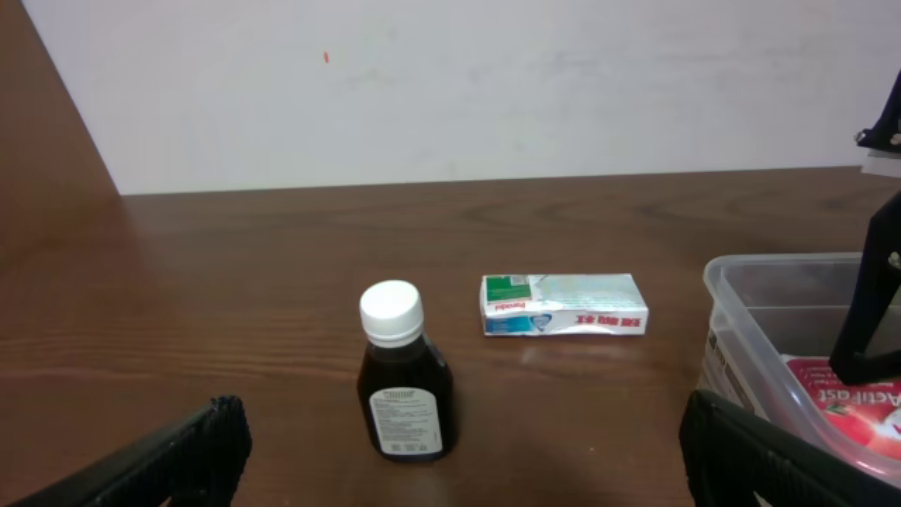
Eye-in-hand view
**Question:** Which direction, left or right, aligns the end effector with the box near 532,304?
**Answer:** right

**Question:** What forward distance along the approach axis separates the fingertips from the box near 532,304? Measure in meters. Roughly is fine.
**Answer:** 0.21 m

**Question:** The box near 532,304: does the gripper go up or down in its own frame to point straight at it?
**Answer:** down

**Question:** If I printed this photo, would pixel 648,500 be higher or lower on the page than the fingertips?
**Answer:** lower

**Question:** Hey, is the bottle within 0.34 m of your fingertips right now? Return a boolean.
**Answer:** true

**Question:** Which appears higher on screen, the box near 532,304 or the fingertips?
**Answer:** the box near 532,304

